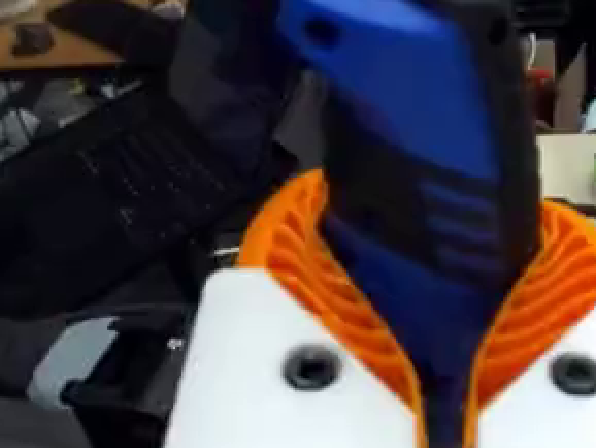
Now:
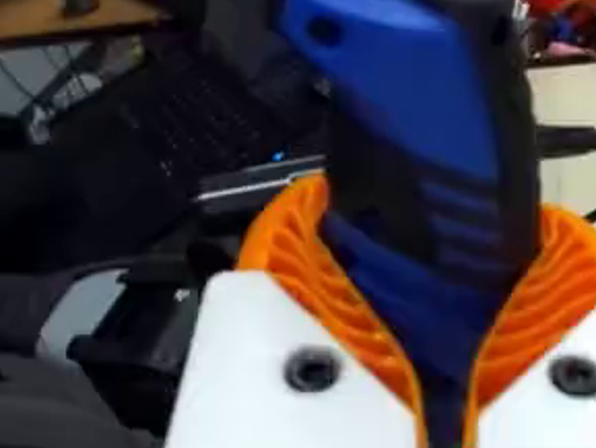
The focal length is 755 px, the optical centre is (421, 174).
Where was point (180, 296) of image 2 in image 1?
[173, 344]
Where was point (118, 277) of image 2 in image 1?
[110, 324]
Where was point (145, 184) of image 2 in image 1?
[102, 229]
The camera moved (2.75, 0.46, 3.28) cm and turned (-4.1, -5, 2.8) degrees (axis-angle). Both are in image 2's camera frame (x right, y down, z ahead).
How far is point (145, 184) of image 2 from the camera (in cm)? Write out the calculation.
Same point in image 1: (102, 229)
Lens distortion: small
Without the rotation = (102, 229) rotated by (4.1, 5, -2.8) degrees = (180, 187)
Disparity in x = 180 - 145 = 35 px
Pixels from centre = 180 - 421 = -241 px
Depth = (focal length · move right - pixels from centre · move ahead) / disparity = (755 · 2.75 - (-241) · 3.28) / 35 = (2076.25 - (-790.48)) / 35 = 2866.73 / 35 = 81.9 cm
